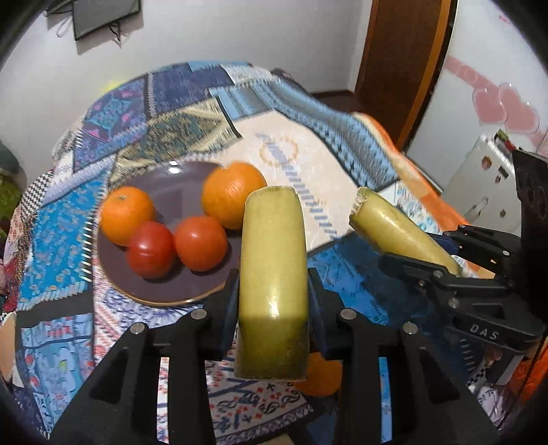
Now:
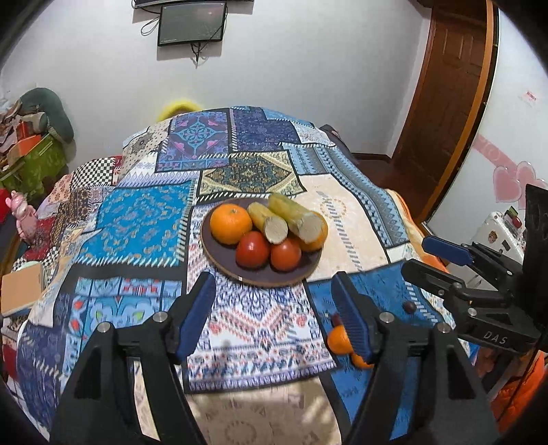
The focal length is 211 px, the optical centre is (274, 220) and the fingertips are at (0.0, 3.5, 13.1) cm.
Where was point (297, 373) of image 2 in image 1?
[250, 433]
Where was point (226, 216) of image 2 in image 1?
[114, 208]
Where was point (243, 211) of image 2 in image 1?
[137, 193]
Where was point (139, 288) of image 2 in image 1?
[56, 330]
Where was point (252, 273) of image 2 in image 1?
[163, 284]
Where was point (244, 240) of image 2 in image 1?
[136, 238]
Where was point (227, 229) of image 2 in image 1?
[116, 226]
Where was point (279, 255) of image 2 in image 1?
[184, 251]
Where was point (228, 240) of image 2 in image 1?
[122, 241]
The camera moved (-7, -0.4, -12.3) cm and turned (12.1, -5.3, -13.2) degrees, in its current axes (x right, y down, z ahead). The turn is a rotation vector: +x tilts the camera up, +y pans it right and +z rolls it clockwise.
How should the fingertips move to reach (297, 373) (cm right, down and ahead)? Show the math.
Match in image 1: (250, 433)
Lens distortion: too large to triangulate
Estimated depth ~ 18.3 cm
Right of the camera ~ 2.5 cm
Down from the camera ~ 16.5 cm
From the fingertips = (right, down, depth) - fingertips = (2.5, 16.5, 18.3) - (0.0, 3.5, 13.1) = (2.5, 13.0, 5.2) cm
If I closed now, would that point be between the fingertips? no
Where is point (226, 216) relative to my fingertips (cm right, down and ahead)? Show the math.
Match in image 1: (114, 208)
Lens distortion: too large to triangulate
Estimated depth ~ 29.8 cm
Right of the camera = (x - centre x) * depth / focal length = (226 - 274) * 29.8 / 211 = -6.8 cm
Down from the camera = (y - centre y) * depth / focal length = (216 - 220) * 29.8 / 211 = -0.6 cm
From the fingertips = (right, down, depth) - fingertips = (-6.8, -0.6, 29.8) - (0.0, 3.5, 13.1) = (-6.8, -4.1, 16.7) cm
If I closed now, would that point be between the fingertips? no
